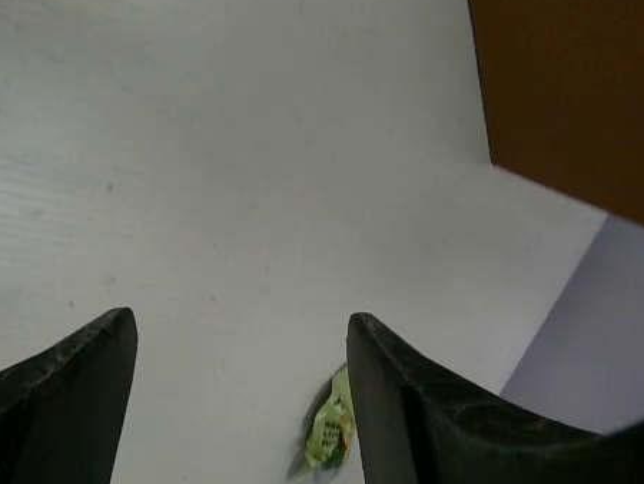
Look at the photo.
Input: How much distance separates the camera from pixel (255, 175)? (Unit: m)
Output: 0.280 meters
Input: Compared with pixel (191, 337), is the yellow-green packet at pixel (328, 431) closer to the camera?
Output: No
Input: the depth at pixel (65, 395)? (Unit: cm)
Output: 9.3 centimeters
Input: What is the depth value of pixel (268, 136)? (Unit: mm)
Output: 275 millimeters
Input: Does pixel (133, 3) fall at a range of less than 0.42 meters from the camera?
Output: Yes
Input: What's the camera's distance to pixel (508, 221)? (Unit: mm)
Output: 524 millimeters
